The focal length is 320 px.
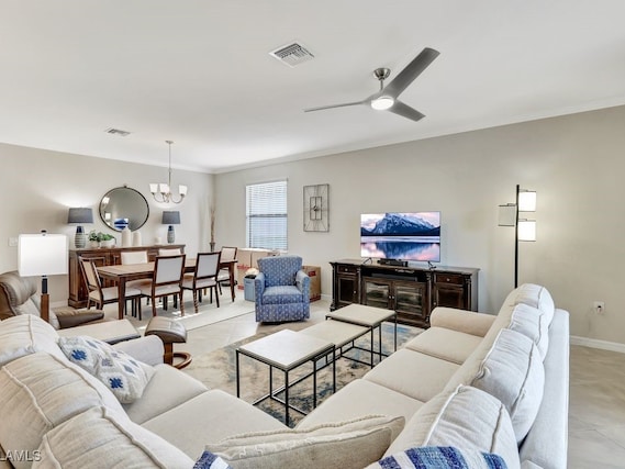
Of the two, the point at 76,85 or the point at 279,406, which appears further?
the point at 76,85

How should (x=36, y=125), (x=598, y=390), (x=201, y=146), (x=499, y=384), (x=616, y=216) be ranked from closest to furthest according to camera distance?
(x=499, y=384)
(x=598, y=390)
(x=616, y=216)
(x=36, y=125)
(x=201, y=146)

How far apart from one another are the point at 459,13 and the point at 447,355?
85.9 inches

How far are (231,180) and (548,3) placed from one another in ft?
20.4

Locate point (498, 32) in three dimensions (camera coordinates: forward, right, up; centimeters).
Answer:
(214, 125, 136)

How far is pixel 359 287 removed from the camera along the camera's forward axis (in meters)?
4.60

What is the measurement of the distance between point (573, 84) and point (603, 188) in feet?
3.93

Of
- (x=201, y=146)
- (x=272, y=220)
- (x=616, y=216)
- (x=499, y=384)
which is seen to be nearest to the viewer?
(x=499, y=384)

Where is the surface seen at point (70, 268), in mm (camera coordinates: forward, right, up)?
(5206, -3894, -550)

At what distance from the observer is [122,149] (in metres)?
5.36

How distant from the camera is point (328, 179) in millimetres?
5528

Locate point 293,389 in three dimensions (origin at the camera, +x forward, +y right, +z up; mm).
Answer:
(2574, -149, -1247)

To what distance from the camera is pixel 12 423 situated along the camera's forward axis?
0.86 m

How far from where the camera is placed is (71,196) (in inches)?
211

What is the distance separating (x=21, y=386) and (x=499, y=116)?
462 cm

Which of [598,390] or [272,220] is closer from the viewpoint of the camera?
[598,390]

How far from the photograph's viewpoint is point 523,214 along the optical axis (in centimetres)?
382

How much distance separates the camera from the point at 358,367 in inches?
116

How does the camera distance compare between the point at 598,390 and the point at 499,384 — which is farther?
the point at 598,390

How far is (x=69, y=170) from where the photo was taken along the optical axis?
534cm

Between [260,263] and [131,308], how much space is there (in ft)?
7.82

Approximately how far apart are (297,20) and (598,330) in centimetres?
422

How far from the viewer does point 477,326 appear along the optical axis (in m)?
2.53
